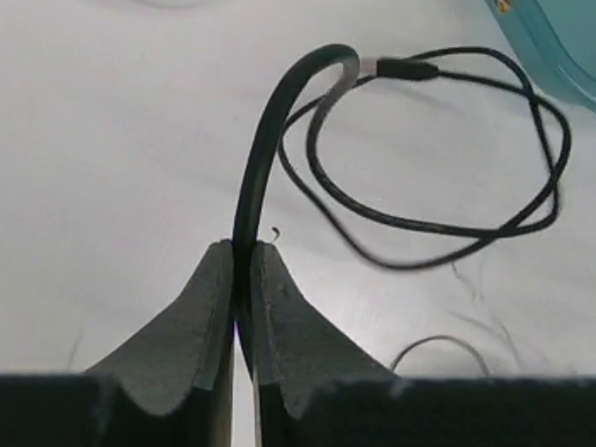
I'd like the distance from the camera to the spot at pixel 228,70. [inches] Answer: 19.5 inches.
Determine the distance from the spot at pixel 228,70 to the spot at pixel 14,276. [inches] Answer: 8.5 inches.
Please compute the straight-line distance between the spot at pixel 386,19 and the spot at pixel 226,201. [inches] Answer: 7.4 inches.
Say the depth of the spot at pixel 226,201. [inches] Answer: 19.1 inches.
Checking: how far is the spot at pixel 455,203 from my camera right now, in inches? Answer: 20.0 inches.
